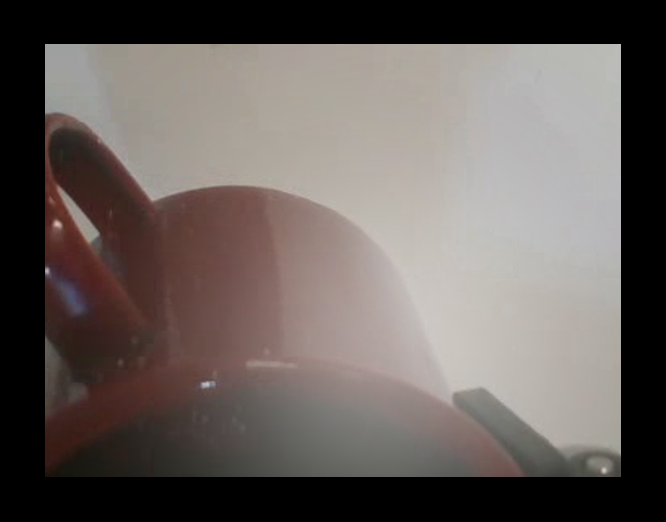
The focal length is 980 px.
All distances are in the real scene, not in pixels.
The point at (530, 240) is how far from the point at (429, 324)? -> Roughly 4.6 cm.
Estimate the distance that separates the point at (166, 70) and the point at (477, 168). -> Roughly 11.6 cm.
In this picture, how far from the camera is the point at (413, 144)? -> Roughly 34.7 cm.
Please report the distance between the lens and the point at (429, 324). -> Roughly 35.0 cm.
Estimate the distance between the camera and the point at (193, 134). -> Roughly 35.3 cm.
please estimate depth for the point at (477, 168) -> Roughly 34.6 cm.
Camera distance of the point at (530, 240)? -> Roughly 34.6 cm.
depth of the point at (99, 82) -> Roughly 35.4 cm.
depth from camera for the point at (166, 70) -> Roughly 35.2 cm.
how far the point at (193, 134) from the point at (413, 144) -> Roughly 7.9 cm.
